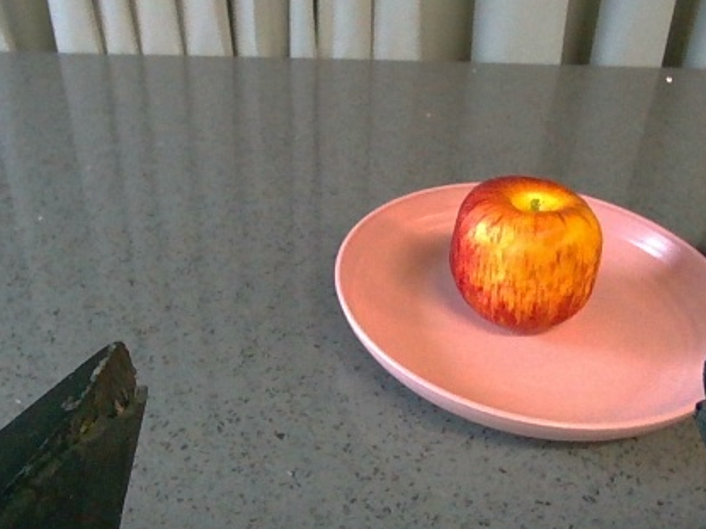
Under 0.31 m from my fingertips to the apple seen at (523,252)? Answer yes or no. yes
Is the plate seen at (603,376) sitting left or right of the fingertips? The answer is right.
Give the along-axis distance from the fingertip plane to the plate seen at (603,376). The plate seen at (603,376): 15.2 cm.
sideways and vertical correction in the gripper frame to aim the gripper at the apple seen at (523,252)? Aligning the claw with the apple seen at (523,252) in gripper coordinates takes 7.0 cm to the right and 9.8 cm down.
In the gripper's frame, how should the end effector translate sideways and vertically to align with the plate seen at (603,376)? It's 10.9 cm to the right and 15.2 cm down.
